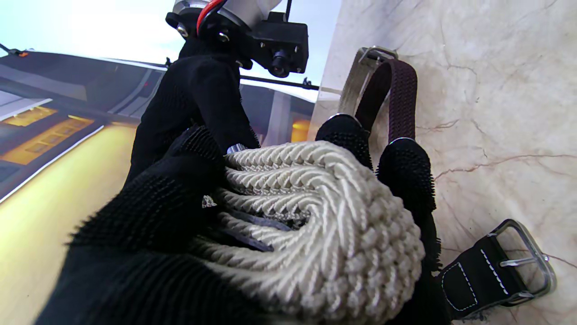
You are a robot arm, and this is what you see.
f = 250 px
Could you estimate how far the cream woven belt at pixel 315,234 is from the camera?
2.6 inches
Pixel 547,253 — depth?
5.1 inches
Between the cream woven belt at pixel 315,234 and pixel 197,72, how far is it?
5.5 inches
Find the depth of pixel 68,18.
35.4 inches
